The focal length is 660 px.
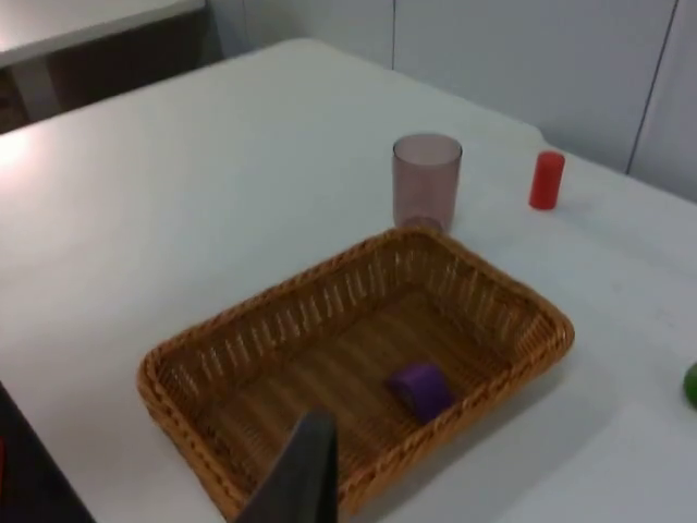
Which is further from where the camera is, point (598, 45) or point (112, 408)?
point (598, 45)

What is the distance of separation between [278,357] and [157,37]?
1268mm

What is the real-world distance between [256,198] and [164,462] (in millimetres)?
365

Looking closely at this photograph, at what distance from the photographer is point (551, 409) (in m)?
0.53

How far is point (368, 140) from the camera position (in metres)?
0.89

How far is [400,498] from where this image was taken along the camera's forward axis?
467 mm

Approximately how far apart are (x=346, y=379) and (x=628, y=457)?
218mm

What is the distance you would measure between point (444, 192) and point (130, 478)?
38.4cm

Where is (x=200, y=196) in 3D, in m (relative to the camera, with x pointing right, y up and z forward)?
(-0.172, 0.099, 0.781)

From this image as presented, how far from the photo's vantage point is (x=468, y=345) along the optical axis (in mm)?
570

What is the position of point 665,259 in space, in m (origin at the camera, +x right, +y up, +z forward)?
(0.318, 0.021, 0.669)

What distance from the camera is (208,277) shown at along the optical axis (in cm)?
66.3

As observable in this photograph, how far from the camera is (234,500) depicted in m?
0.40

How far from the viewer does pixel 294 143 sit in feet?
2.90

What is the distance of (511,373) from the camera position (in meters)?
0.47

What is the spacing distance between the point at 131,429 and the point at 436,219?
13.85 inches

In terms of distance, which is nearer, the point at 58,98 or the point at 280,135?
the point at 280,135

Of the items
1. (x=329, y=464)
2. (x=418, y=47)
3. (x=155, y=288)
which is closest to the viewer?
(x=329, y=464)

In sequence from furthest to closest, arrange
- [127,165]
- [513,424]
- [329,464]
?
[127,165], [513,424], [329,464]

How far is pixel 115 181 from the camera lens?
0.81m

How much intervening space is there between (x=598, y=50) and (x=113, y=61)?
135.3cm

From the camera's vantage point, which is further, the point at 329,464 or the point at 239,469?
the point at 239,469

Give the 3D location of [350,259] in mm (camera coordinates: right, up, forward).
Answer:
(2, 18, 577)
